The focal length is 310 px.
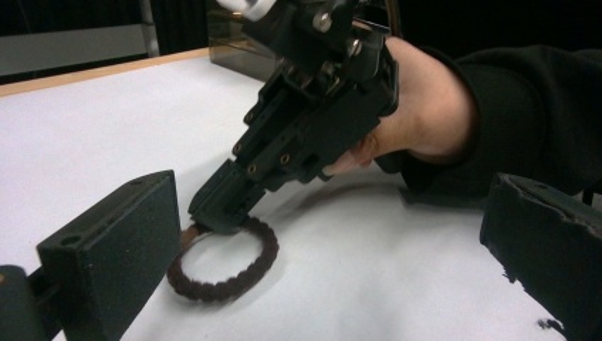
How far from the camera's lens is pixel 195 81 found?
404 millimetres

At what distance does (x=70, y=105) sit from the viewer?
1.048 feet

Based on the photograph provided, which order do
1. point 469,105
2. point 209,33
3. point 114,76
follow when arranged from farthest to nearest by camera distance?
point 209,33 → point 114,76 → point 469,105

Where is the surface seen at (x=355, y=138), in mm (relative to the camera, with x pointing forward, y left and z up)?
(158, -29, 16)

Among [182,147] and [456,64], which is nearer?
[456,64]

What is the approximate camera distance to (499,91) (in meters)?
0.194

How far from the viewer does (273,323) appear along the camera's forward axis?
0.150 meters

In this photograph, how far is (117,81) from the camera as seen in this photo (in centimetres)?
38.1

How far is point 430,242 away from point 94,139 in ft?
0.943

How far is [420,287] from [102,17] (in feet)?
5.844

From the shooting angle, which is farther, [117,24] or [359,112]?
[117,24]

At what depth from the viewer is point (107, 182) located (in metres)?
0.226

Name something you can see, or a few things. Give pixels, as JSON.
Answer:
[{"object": "ring", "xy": [215, 289]}]

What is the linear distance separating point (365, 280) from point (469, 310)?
0.057 metres

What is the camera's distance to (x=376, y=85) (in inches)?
5.69

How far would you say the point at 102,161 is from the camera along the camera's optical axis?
0.811 ft

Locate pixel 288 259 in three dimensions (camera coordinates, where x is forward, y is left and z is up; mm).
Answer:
(183, 6, -53)

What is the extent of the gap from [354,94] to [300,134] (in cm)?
3.3
